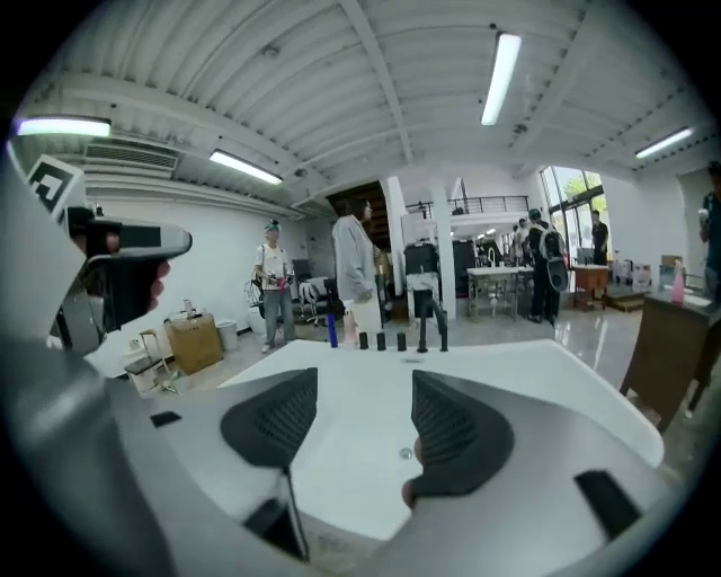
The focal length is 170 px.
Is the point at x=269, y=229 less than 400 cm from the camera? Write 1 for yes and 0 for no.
1
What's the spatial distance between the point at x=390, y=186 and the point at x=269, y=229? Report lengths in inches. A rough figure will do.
99 in
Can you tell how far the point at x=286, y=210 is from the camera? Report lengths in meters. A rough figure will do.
3.70 m
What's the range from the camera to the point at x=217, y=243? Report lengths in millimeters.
2557 mm
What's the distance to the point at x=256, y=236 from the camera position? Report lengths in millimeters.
3378 mm
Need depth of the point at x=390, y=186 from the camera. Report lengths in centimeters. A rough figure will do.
319 cm
